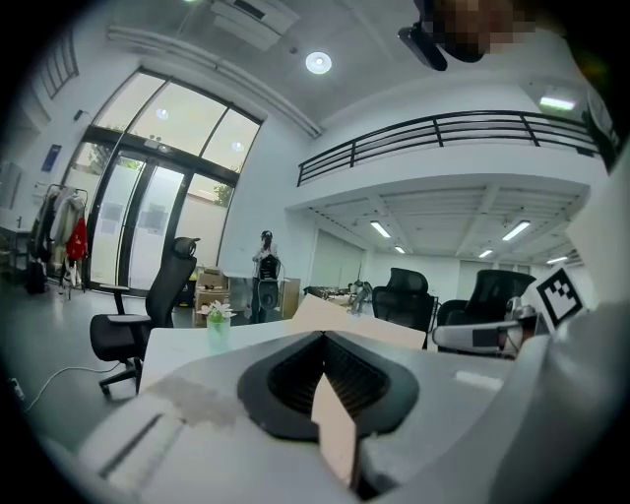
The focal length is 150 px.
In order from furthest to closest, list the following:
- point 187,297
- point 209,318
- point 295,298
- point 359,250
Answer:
1. point 359,250
2. point 295,298
3. point 187,297
4. point 209,318

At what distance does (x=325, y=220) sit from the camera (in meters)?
4.281

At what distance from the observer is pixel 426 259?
14.790ft

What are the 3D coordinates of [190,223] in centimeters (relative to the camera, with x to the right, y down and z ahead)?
(-232.2, -57.6, 215.6)

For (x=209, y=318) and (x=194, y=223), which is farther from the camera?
(x=194, y=223)

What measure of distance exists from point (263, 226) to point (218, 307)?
2814 millimetres

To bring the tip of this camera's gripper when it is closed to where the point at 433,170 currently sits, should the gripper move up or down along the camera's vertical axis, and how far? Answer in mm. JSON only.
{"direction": "up", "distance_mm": 1083}

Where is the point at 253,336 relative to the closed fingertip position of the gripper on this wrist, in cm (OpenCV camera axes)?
(-27.2, 27.0, 41.5)

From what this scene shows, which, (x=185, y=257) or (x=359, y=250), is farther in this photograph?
(x=359, y=250)

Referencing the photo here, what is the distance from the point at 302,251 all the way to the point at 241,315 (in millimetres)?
2072

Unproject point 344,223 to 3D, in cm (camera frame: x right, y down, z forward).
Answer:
(77.5, -99.9, 454.7)

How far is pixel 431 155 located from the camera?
139.4cm

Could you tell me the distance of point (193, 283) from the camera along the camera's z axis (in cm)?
200.0

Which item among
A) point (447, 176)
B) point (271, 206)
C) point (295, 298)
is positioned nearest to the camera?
point (447, 176)

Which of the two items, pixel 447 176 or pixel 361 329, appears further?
pixel 447 176

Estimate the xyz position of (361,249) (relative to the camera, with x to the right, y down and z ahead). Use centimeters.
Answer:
(167.7, -24.7, 572.8)

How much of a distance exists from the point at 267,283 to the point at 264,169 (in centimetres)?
242.2

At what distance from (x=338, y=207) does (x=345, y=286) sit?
10.129ft

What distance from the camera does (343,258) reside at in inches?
203.93

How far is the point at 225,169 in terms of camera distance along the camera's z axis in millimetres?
2428

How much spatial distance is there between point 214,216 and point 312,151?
2.842 m

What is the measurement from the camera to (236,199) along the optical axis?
100.68 inches

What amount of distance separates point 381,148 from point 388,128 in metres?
0.406

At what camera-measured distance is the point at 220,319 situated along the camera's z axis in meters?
0.385

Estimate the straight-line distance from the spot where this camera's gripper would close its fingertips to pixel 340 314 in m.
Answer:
0.245

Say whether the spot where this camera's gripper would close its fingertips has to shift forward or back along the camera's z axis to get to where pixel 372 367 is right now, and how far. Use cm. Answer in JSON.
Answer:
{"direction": "back", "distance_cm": 4.5}

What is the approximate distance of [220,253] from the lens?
96.10 inches
